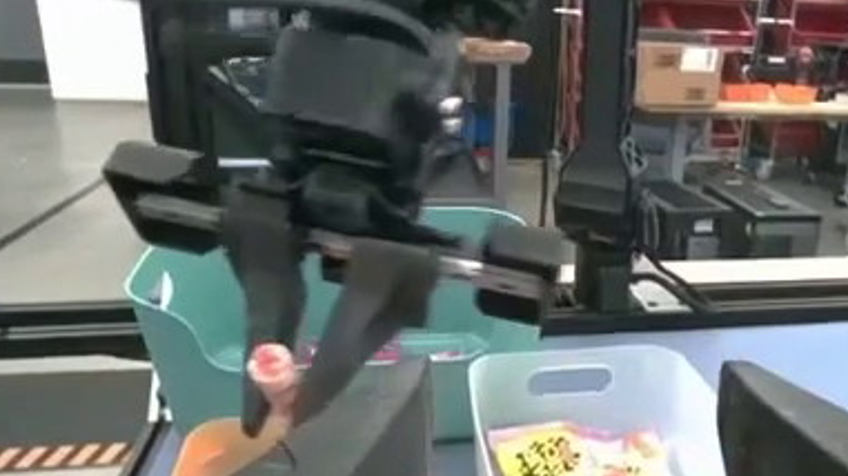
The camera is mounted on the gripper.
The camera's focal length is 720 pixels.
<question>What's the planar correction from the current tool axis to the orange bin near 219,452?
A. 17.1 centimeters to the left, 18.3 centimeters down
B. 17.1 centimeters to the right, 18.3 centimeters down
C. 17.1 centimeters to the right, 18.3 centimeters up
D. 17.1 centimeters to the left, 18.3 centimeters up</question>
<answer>A</answer>
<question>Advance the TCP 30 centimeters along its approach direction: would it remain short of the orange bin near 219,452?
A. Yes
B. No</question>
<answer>B</answer>
